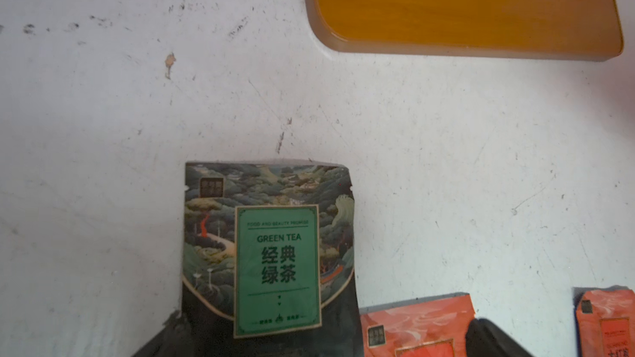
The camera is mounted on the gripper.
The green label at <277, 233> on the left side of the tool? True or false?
True.
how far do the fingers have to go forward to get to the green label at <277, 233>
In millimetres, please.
Around 43 mm.
